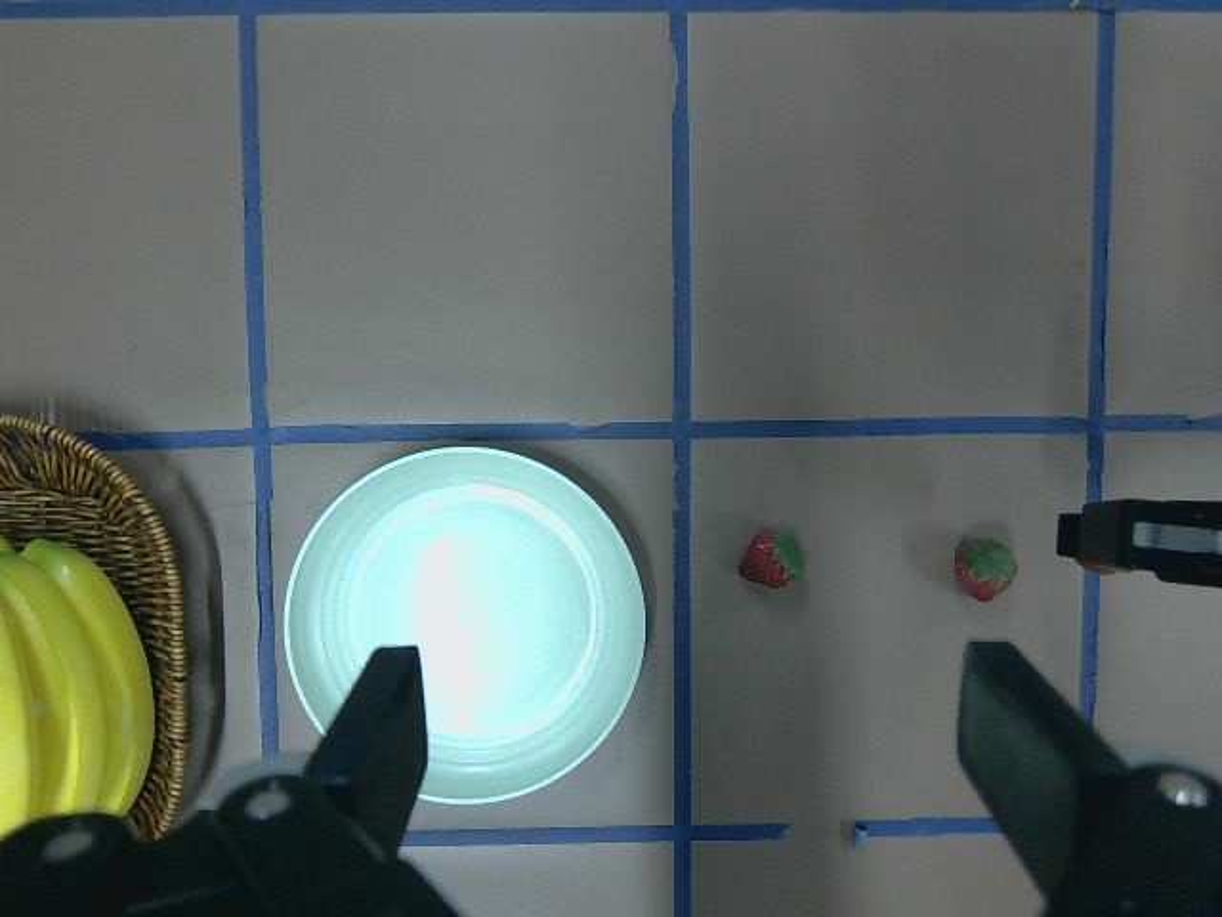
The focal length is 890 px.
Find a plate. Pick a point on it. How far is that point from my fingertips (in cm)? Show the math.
Where the fingertips would meet: pixel (690, 671), depth ≈ 15.9 cm
Plate: pixel (468, 554), depth ≈ 50.4 cm
Ahead = object depth - fingertip depth = 50.4 - 15.9 = 34.5 cm
Right of the fingertips ≈ -10.0 cm
Down from the fingertips ≈ 1.8 cm
Straight-line distance = sqrt(ahead^2 + right^2 + down^2) = sqrt(34.5^2 + (-10.0)^2 + 1.8^2) = 36.0 cm
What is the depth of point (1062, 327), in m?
0.511
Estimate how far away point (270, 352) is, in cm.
50.2
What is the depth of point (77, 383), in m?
0.501
